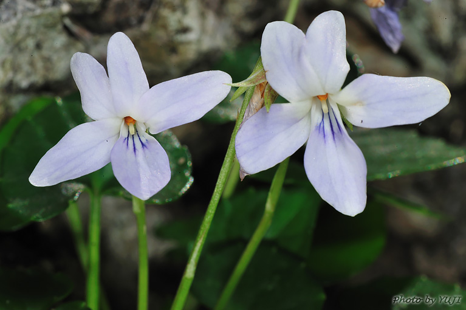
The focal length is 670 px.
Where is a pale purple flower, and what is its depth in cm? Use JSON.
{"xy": [323, 106], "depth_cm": 7.6}
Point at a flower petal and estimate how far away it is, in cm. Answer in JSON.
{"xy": [391, 99], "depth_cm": 7.4}
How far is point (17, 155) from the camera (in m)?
0.097
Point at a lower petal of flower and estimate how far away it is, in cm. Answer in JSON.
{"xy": [335, 162], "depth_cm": 7.5}
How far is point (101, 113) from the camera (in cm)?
7.5
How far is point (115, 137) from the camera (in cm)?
7.7
